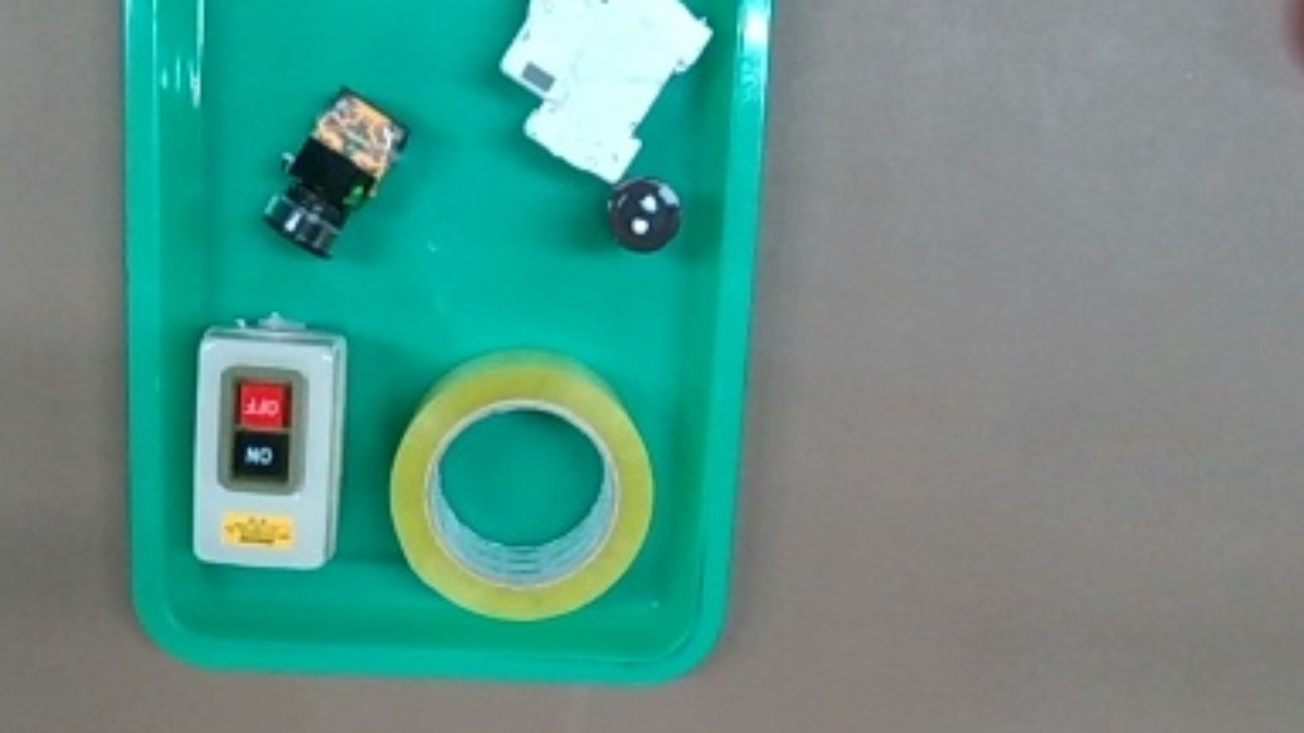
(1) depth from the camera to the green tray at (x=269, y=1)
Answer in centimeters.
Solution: I'd estimate 55.4 cm.
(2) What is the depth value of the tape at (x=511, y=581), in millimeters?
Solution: I'd say 567 mm.
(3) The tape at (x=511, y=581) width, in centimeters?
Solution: roughly 10.9 cm
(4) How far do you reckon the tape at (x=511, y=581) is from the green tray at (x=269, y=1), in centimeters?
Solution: 26.7 cm
